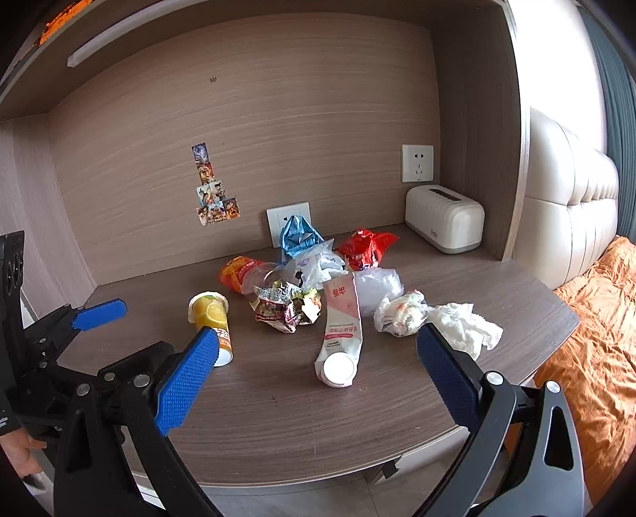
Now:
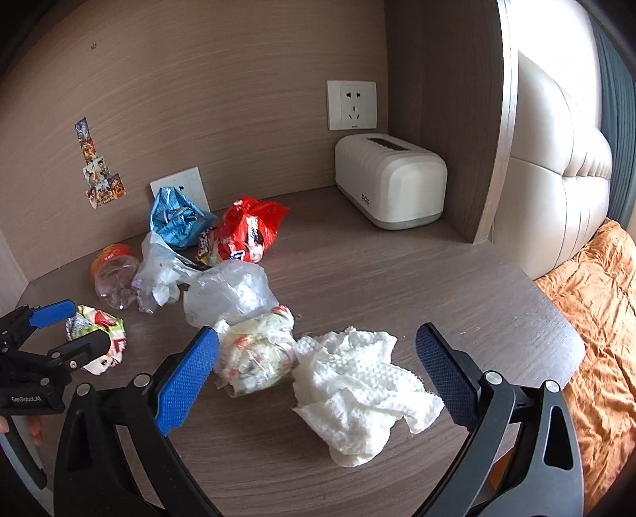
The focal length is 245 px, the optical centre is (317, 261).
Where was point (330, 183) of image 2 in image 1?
[401, 221]
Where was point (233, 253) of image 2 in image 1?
[364, 265]
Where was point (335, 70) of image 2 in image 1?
[407, 136]
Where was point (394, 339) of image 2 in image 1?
[471, 304]
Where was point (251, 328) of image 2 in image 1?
[405, 300]
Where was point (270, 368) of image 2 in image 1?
[418, 320]
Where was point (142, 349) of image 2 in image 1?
[300, 330]
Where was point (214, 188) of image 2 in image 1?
[317, 220]
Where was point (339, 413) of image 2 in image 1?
[461, 331]
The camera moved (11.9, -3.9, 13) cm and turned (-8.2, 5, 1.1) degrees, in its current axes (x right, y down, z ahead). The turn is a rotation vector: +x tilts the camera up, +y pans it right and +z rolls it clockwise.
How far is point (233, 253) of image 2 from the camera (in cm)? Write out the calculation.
In image 1: (364, 265)
Lens distortion: small
Corrected for the turn = (364, 265) rotated by (8.2, -5, -1.1) degrees = (342, 229)
Shift in x = 342 - 233 = 109 px
Pixels from centre = 342 - 317 = 25 px
Depth = (focal length × move right - pixels from centre × move ahead) / shift = (245 × 11.9 - 25 × 13) / 109 = (2915.5 - 325) / 109 = 2590.5 / 109 = 23.8 cm
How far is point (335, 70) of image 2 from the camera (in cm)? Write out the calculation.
In image 1: (407, 136)
Lens distortion: too large to triangulate
Depth by eye ≈ 28.9 cm
